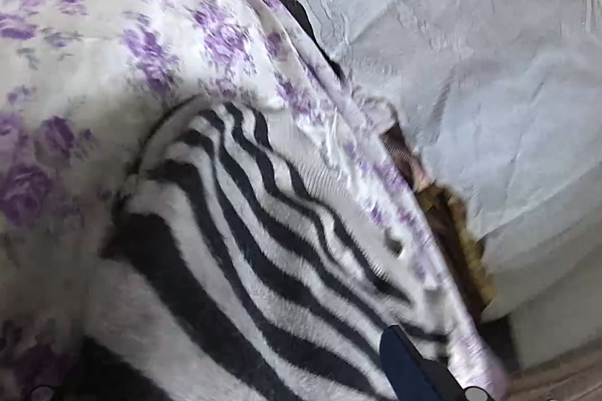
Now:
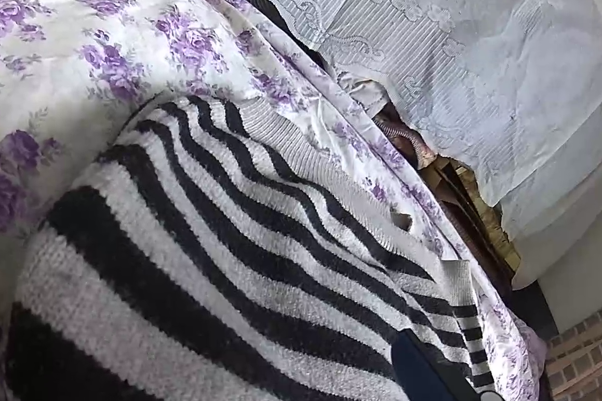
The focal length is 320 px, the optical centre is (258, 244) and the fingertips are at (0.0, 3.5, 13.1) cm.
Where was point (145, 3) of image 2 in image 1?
out of view
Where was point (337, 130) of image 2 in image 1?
[347, 148]
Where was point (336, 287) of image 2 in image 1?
[335, 310]
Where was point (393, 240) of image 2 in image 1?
[384, 265]
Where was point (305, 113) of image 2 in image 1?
[321, 128]
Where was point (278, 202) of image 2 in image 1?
[294, 222]
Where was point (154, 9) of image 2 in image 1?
out of view
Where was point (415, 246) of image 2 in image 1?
[402, 272]
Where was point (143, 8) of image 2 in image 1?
out of view
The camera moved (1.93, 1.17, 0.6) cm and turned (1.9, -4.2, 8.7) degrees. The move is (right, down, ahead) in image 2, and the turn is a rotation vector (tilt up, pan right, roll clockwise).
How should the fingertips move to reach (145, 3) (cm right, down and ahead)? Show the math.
Same point in image 1: out of view, so can't triangulate
Estimated depth ≈ 18.8 cm
Right of the camera ≈ -9.0 cm
Down from the camera ≈ -19.2 cm
From the fingertips = (right, down, depth) − fingertips = (-9.0, -19.2, 18.8) − (0.0, 3.5, 13.1) = (-9.0, -22.7, 5.7) cm
Between the fingers? no
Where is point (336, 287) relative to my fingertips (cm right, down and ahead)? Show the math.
Same point in image 1: (335, 310)
Lens distortion: small
Without the rotation = (335, 310) rotated by (-1.9, 4.2, -8.7) degrees = (371, 308)
Shift in x = 371 − 336 = 35 px
Pixels from centre = 371 − 258 = 113 px
Depth = (focal length × move right − pixels from centre × move ahead) ÷ shift = (320 × 1.93 − 113 × 0.6) ÷ 35 = (617.6 − 67.8) ÷ 35 = 549.8 ÷ 35 = 15.7 cm
Right of the camera = (x − centre x) × depth ÷ focal length = (336 − 258) × 15.7 ÷ 320 = 3.8 cm
Down from the camera = (y − centre y) × depth ÷ focal length = (287 − 244) × 15.7 ÷ 320 = 2.1 cm
From the fingertips = (right, down, depth) − fingertips = (3.8, 2.1, 15.7) − (0.0, 3.5, 13.1) = (3.8, -1.4, 2.6) cm
Between the fingers? no
